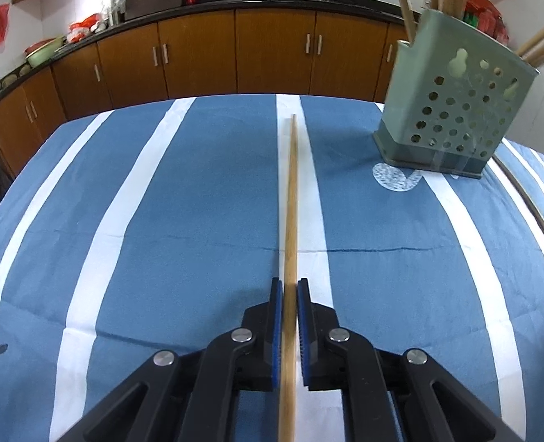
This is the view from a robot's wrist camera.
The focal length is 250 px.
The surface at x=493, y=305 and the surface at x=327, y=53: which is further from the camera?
the surface at x=327, y=53
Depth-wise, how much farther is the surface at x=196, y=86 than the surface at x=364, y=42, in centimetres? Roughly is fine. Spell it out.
seventeen centimetres
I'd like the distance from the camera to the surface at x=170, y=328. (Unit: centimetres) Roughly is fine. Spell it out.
eleven centimetres
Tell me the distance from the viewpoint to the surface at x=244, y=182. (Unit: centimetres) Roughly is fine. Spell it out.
eighteen centimetres
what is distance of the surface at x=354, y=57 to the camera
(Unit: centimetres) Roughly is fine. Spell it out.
one hundred three centimetres
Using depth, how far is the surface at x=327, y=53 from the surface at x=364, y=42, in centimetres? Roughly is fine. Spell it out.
twenty centimetres
